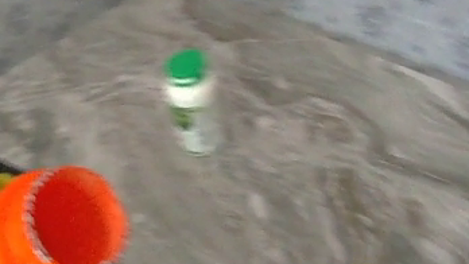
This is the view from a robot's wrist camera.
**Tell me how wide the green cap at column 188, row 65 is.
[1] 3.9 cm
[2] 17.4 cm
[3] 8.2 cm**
1

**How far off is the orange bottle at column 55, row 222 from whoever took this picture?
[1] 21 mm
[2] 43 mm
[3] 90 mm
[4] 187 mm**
4

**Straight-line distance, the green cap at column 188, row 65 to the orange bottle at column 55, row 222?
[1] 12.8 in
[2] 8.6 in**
1

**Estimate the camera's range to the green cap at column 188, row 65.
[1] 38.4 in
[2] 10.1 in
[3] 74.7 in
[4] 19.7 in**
4

